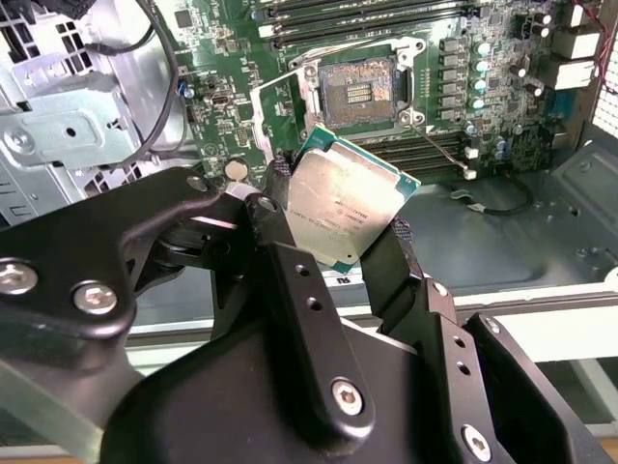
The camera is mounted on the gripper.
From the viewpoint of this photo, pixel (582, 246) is 24.7 cm away.
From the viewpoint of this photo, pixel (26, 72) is 23.4 cm away.
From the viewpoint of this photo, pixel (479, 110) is 30.8 cm away.
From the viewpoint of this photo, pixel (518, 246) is 27.1 cm away.
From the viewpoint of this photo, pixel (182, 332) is 24.9 cm away.
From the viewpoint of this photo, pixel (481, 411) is 7.6 cm away.
